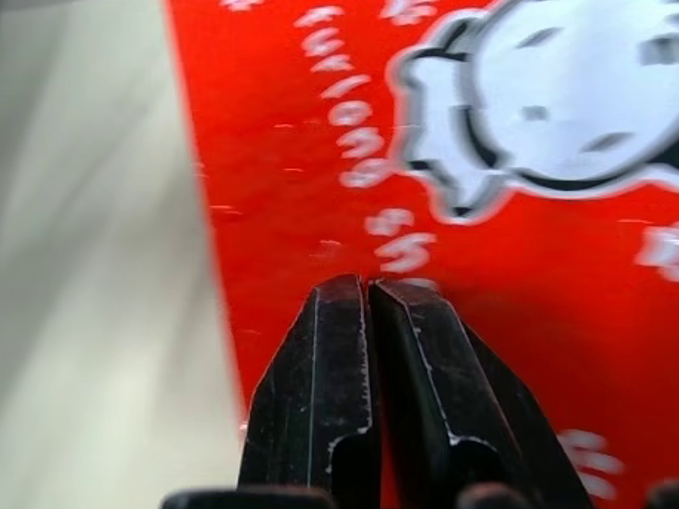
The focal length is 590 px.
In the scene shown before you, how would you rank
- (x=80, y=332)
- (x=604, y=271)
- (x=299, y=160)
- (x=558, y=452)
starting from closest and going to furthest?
(x=558, y=452), (x=604, y=271), (x=299, y=160), (x=80, y=332)

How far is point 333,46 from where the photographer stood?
0.469 ft

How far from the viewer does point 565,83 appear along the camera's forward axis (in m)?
0.114

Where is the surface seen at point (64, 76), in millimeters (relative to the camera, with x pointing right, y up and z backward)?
(-145, 94, -305)

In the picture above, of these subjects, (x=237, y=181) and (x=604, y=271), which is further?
(x=237, y=181)

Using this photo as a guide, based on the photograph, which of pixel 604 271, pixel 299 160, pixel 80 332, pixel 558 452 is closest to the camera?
pixel 558 452

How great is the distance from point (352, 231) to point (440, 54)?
4.3 cm

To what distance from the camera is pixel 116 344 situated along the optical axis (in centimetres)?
22.0

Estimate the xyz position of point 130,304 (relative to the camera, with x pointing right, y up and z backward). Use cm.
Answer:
(-8.1, -1.9, -22.4)

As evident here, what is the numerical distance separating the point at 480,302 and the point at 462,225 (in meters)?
0.016

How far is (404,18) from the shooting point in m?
0.136

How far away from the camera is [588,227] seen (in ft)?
0.336

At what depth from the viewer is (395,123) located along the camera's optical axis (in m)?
0.128

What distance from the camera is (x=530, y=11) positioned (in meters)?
0.121

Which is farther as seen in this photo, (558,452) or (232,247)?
(232,247)

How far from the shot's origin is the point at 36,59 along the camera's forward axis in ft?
1.064

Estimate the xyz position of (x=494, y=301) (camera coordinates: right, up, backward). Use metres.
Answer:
(0.028, -0.008, -0.106)

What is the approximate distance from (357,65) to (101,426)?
0.156m

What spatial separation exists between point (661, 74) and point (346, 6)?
7.4cm

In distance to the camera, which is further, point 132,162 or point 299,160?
point 132,162

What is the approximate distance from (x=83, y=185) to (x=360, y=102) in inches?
7.01

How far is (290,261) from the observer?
129 mm

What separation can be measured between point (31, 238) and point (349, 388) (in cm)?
24.9
